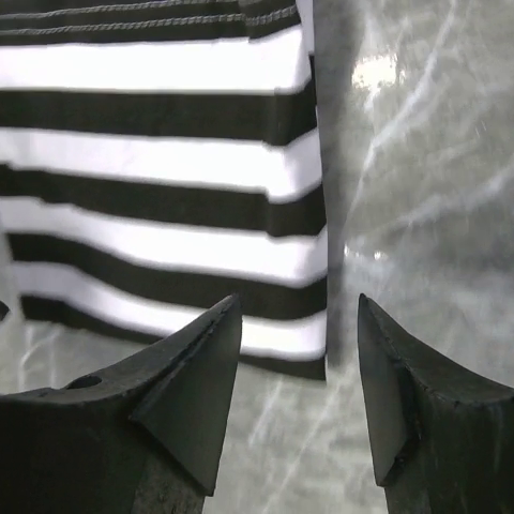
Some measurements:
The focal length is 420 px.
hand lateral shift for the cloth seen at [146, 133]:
Left 2.7 inches
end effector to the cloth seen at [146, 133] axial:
3.0 inches
